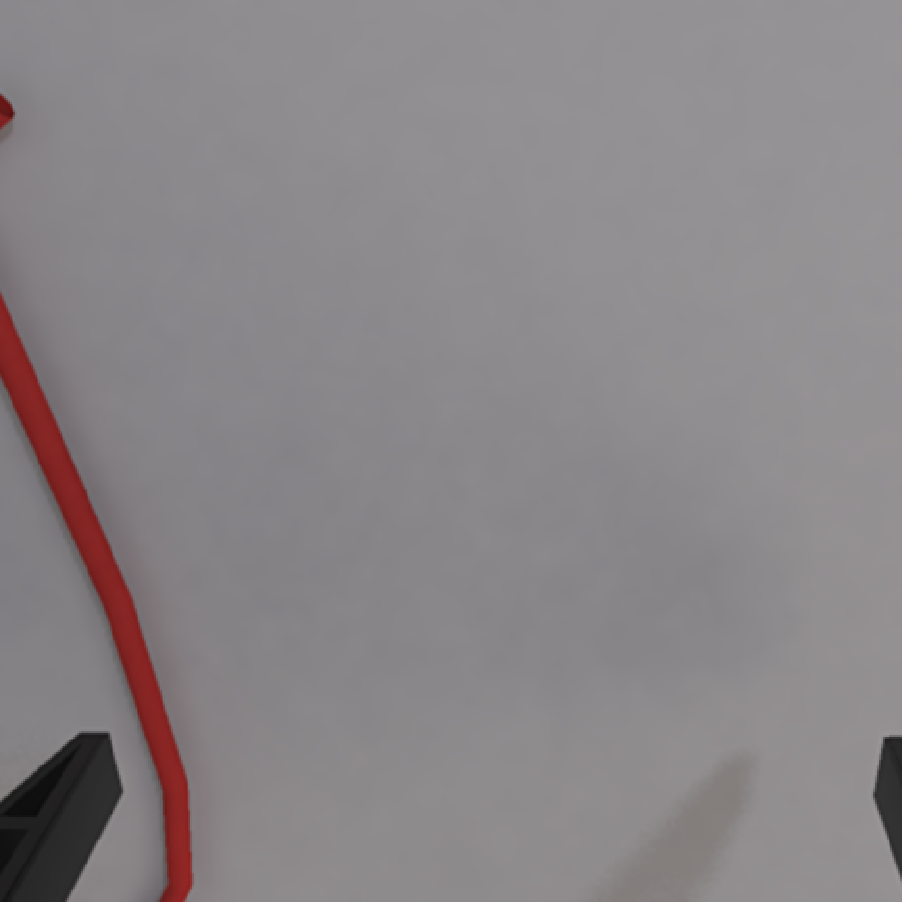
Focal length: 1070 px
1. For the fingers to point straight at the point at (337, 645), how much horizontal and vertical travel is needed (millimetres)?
left: 25 millimetres, then up: 3 millimetres
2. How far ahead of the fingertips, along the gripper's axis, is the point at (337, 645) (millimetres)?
22 millimetres
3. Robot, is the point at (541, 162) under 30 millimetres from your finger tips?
no
